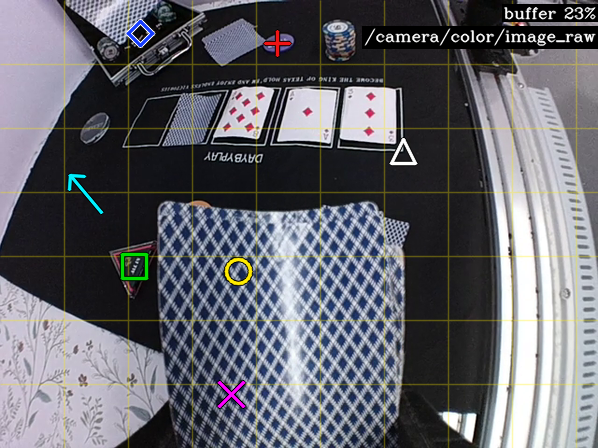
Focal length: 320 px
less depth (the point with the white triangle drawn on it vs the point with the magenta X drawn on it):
The point with the magenta X drawn on it.
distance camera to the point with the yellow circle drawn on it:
0.070 metres.
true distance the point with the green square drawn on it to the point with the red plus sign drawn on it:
0.372 metres.
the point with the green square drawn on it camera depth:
0.322 metres.
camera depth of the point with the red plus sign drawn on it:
0.433 metres.
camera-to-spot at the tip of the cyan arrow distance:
0.413 metres.
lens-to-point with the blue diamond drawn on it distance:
0.525 metres.
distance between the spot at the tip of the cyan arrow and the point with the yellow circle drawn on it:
0.492 metres.
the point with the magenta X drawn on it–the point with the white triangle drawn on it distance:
0.308 metres.
